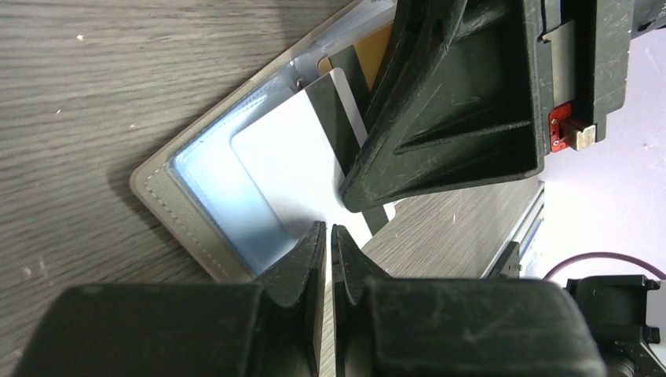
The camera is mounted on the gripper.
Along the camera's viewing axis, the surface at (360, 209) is 152 mm out.
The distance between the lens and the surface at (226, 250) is 124 mm.
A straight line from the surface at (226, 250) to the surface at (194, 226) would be 16 mm long.
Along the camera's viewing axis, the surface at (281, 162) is 131 mm out.
